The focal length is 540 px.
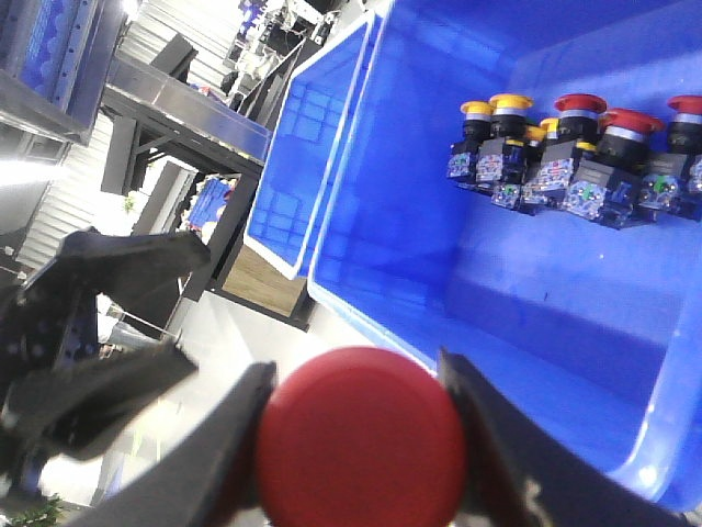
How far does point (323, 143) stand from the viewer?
1019 millimetres

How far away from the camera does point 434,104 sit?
580mm

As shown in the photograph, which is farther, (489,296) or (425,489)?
(489,296)

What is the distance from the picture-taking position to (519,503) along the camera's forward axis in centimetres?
6.6

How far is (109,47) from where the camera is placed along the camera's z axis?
0.880 m

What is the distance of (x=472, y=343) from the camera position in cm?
46.5

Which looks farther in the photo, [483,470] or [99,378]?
[99,378]

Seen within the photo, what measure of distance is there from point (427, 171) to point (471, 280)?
0.126 meters

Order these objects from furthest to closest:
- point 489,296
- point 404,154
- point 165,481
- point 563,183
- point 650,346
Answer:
1. point 404,154
2. point 489,296
3. point 563,183
4. point 650,346
5. point 165,481

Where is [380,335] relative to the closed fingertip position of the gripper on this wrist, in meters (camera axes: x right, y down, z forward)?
(0.019, 0.027, 0.257)

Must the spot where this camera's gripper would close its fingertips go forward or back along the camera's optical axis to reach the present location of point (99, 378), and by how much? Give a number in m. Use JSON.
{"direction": "forward", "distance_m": 0.127}

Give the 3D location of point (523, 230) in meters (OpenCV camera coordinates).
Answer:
(0.168, -0.020, 0.518)

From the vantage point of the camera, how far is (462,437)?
91 mm

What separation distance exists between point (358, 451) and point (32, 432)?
0.207 metres

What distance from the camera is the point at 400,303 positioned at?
1.935 ft

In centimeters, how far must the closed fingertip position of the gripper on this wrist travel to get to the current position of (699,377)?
12.0

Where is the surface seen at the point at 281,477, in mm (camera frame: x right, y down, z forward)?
(-11, 37, 89)

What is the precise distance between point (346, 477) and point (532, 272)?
1.434 feet

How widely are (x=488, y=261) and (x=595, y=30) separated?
0.234 meters

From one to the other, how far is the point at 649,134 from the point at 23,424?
15.50 inches

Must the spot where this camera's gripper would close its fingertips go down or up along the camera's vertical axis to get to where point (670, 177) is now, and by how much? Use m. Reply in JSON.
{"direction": "up", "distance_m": 0.080}

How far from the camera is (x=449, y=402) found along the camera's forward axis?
0.095 meters

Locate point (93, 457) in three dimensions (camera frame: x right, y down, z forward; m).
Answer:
(-0.120, 0.097, 0.257)

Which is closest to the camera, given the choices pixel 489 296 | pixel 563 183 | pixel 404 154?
pixel 563 183

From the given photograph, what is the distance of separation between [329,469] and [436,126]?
53.2 cm

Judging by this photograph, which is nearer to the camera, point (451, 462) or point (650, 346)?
point (451, 462)

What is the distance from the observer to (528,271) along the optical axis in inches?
19.66
